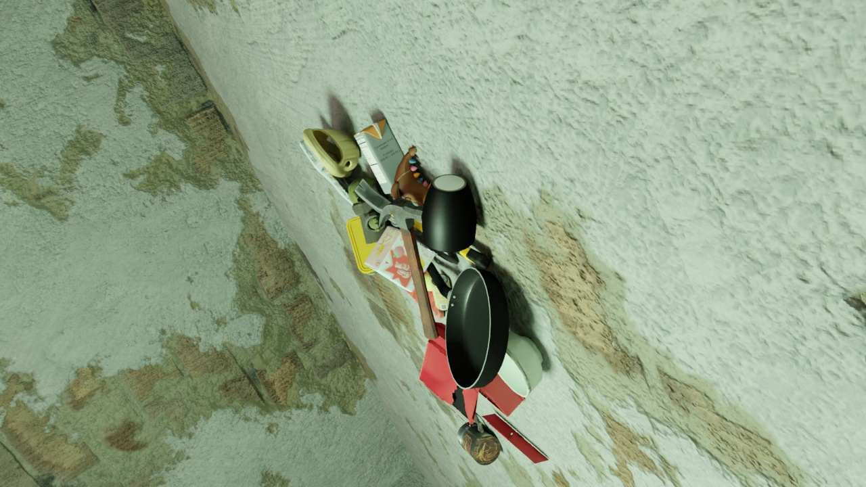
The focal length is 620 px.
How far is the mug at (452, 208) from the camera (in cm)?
96.2
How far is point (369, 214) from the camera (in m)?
1.28
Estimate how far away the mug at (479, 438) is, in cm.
165.9
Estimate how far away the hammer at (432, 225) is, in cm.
111.3
